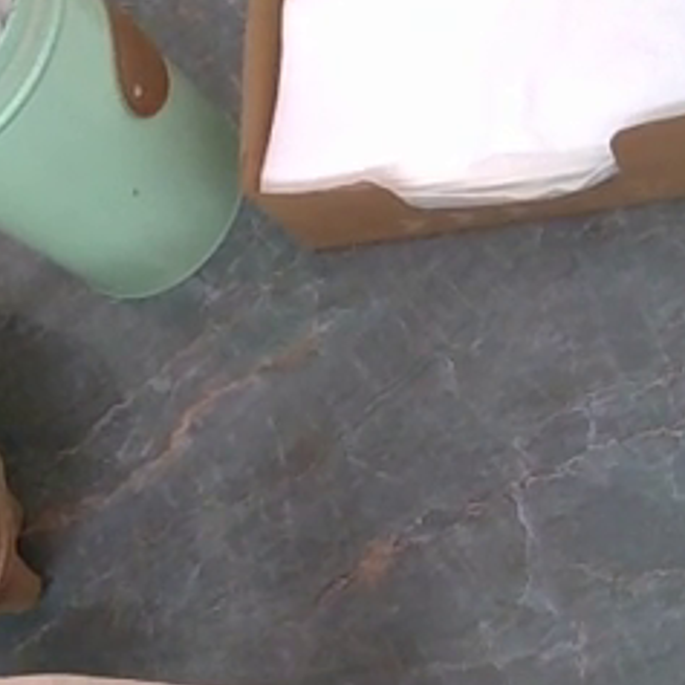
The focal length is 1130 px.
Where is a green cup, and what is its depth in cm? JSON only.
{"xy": [82, 145], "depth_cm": 44.3}
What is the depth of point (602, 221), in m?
0.429
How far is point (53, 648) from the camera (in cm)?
51.1
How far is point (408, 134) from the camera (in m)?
0.432
